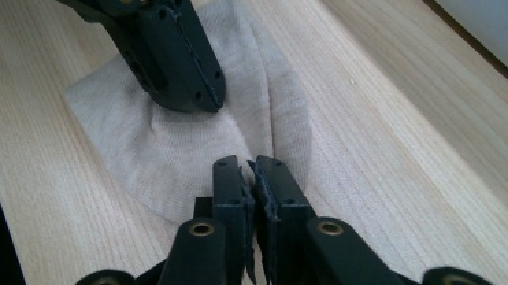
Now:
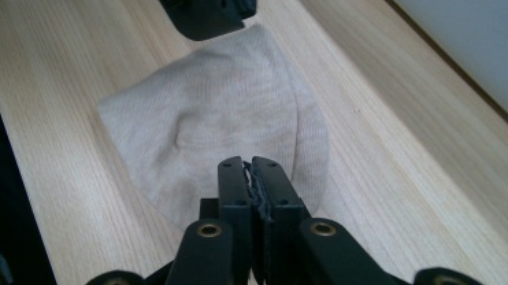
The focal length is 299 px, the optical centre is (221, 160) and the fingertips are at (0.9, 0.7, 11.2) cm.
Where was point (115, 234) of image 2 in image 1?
[87, 221]
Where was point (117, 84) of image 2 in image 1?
[91, 60]
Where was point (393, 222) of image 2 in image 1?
[394, 203]
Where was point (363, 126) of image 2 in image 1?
[360, 99]
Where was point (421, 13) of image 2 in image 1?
out of view
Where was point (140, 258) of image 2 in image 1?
[113, 245]
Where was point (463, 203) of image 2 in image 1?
[472, 181]
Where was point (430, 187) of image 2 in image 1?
[435, 163]
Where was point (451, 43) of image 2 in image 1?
[458, 5]
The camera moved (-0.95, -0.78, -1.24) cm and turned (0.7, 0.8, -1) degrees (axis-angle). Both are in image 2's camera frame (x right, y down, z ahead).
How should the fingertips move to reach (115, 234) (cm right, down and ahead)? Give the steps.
In image 1: (87, 221)
Lens distortion: small
Corrected for the turn = (87, 221) rotated by (-0.7, -0.8, 1) degrees = (81, 223)
Parallax in x = 81 - 115 = -34 px
Pixels from centre = 81 - 221 = -140 px
Depth = (focal length * move right - pixels from centre * move ahead) / parallax = (299 * (-0.95) - (-140) * (-1.24)) / (-34) = (-284.05 - 173.6) / (-34) = -457.65 / (-34) = 13.5 cm
Right of the camera = (x - centre x) * depth / focal length = (115 - 221) * 13.5 / 299 = -4.8 cm
Down from the camera = (y - centre y) * depth / focal length = (234 - 160) * 13.5 / 299 = 3.3 cm
From the fingertips = (right, down, depth) - fingertips = (-4.8, 3.3, 13.5) - (0.9, 0.7, 11.2) = (-5.7, 2.6, 2.3) cm
Between the fingers? no
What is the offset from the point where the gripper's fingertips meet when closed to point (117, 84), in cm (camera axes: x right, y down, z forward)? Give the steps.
In image 1: (91, 60)
Lens distortion: small
Corrected for the turn = (91, 60) rotated by (-0.7, -0.8, 1) degrees = (88, 61)
Parallax in x = 88 - 117 = -29 px
Pixels from centre = 88 - 221 = -133 px
Depth = (focal length * move right - pixels from centre * move ahead) / parallax = (299 * (-0.95) - (-133) * (-1.24)) / (-29) = (-284.05 - 164.92) / (-29) = -448.97 / (-29) = 15.5 cm
Right of the camera = (x - centre x) * depth / focal length = (117 - 221) * 15.5 / 299 = -5.4 cm
Down from the camera = (y - centre y) * depth / focal length = (84 - 160) * 15.5 / 299 = -3.9 cm
From the fingertips = (right, down, depth) - fingertips = (-5.4, -3.9, 15.5) - (0.9, 0.7, 11.2) = (-6.3, -4.6, 4.3) cm
Between the fingers? no
